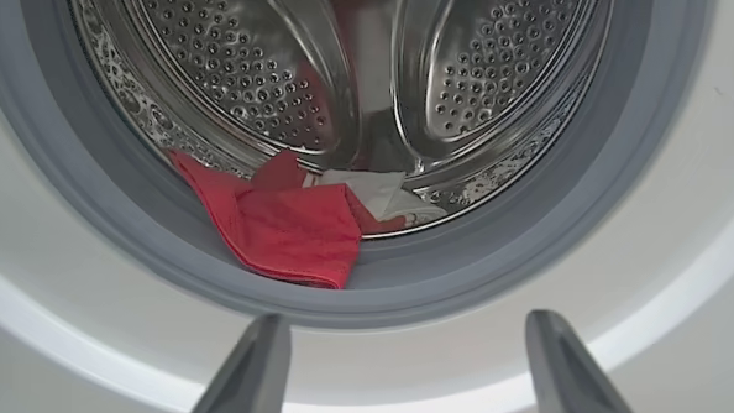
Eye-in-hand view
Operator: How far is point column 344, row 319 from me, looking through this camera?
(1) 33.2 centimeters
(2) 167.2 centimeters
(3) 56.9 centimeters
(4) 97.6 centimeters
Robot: (1) 33.2 centimeters
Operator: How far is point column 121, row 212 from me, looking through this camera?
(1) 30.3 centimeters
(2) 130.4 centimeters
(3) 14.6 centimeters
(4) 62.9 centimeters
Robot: (1) 30.3 centimeters
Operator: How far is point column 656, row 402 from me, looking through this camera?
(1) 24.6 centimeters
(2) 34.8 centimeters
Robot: (2) 34.8 centimeters
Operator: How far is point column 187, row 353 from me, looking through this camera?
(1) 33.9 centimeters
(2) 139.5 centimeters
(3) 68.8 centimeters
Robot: (1) 33.9 centimeters
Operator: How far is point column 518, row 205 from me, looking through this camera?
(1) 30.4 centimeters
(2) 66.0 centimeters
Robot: (1) 30.4 centimeters
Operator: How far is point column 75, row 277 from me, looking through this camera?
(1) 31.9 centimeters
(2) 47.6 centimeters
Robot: (1) 31.9 centimeters
